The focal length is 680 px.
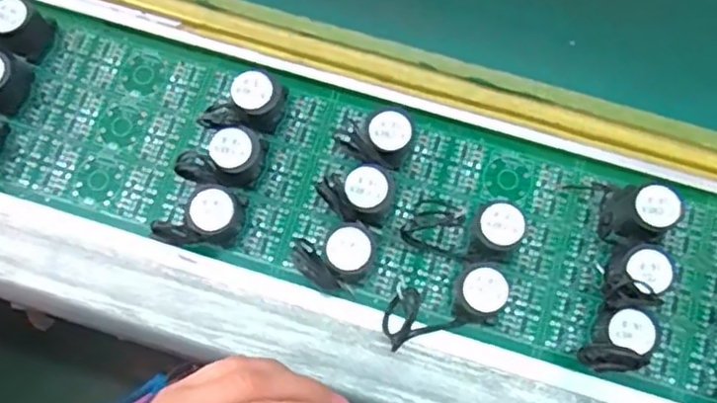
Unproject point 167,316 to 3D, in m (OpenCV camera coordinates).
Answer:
(-0.092, 0.055, 0.327)

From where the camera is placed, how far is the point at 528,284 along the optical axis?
34.2cm

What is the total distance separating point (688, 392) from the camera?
32.7 cm

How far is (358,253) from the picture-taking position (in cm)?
32.2

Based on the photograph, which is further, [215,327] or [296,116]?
[296,116]

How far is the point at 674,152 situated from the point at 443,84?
0.123m

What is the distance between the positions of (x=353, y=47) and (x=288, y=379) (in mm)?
174

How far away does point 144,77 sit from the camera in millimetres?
372

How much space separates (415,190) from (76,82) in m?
0.193

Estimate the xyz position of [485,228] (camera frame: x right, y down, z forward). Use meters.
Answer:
(0.060, 0.013, 0.323)

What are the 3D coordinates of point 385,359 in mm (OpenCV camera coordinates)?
(13, 75, 323)

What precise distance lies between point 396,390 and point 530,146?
0.145 meters

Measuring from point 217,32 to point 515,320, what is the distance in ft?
0.720

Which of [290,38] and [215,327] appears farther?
[290,38]

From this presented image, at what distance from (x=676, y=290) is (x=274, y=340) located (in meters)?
0.201

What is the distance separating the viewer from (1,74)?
0.349 metres

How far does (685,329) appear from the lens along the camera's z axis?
33.6cm

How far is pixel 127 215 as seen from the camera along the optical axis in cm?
35.3

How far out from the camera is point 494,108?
358mm

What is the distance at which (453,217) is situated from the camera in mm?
351
